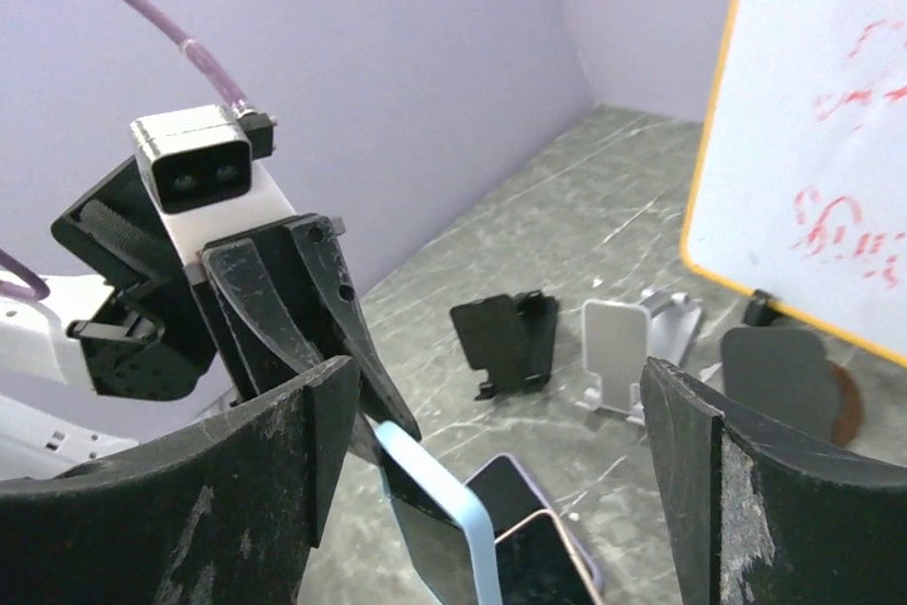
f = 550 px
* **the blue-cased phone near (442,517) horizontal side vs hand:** left
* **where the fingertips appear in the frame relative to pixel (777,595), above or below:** above
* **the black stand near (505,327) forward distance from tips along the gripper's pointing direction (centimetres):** 22.8
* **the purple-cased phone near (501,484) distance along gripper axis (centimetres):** 9.8
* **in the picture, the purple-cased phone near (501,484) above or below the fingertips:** below
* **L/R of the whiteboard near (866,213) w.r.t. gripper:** right
